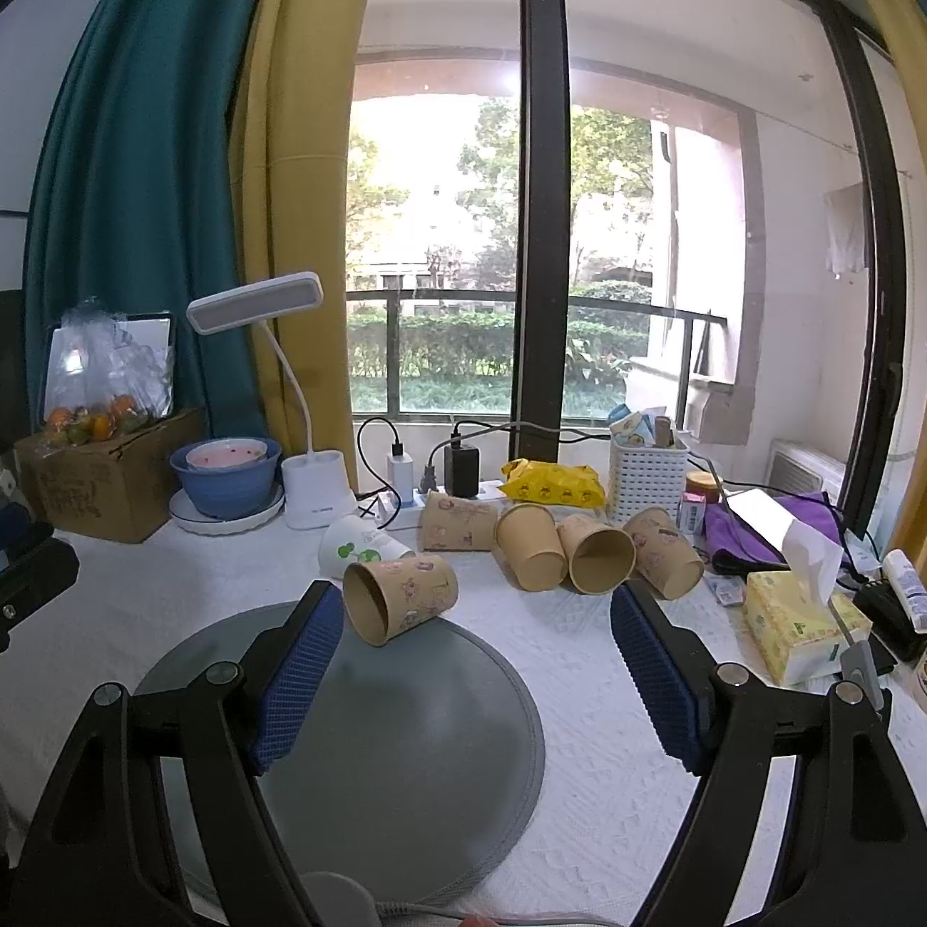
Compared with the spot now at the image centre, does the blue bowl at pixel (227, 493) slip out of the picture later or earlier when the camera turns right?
earlier

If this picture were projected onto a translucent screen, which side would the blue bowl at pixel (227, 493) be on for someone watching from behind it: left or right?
right

